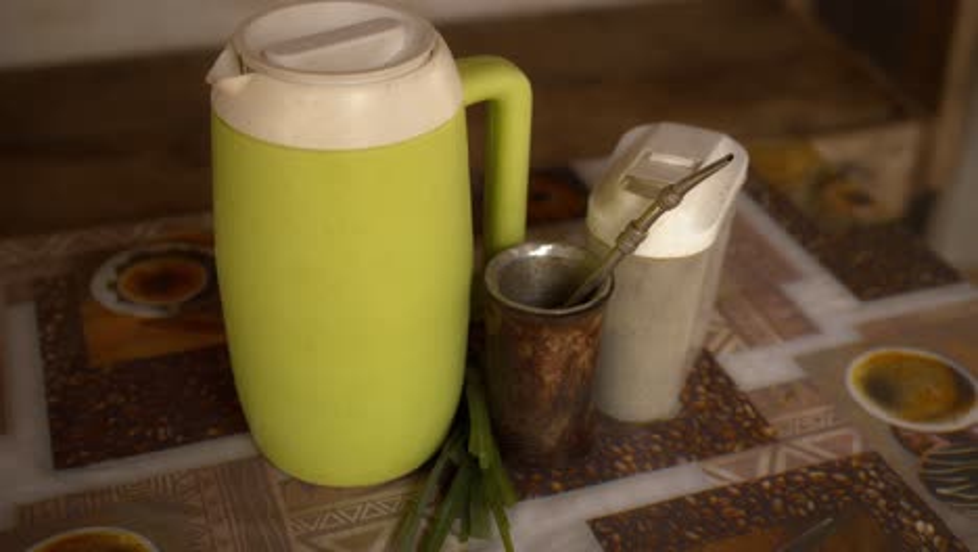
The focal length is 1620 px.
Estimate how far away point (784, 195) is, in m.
1.226
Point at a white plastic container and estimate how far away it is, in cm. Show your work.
Pixel: (661, 264)
Endpoints: (638, 421), (682, 126)
Span in pixels = sqrt((682 - 638)^2 + (421 - 126)^2) = 298 px
Actual span ≈ 17.4 cm
Distance from the camera = focal length * actual span / span in pixels = 1620 * 17.4 / 298 = 94.6 cm
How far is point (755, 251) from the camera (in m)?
1.159
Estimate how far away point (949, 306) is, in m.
1.099
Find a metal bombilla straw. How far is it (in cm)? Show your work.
Pixel: (644, 226)
Endpoints: (563, 306), (732, 153)
Span in pixels = sqrt((732 - 563)^2 + (306 - 153)^2) = 228 px
Actual span ≈ 12.5 cm
Distance from the camera = focal length * actual span / span in pixels = 1620 * 12.5 / 228 = 88.8 cm
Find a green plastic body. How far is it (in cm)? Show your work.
Pixel: (358, 285)
Endpoints: (287, 469), (471, 59)
Span in pixels = sqrt((471 - 287)^2 + (469 - 59)^2) = 449 px
Actual span ≈ 24.2 cm
Distance from the camera = focal length * actual span / span in pixels = 1620 * 24.2 / 449 = 87.3 cm
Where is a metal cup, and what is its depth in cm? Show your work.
Pixel: (542, 352)
Endpoints: (542, 243), (542, 463)
Span in pixels = 463 - 243 = 220 px
Actual span ≈ 12.4 cm
Distance from the camera = focal length * actual span / span in pixels = 1620 * 12.4 / 220 = 91.3 cm
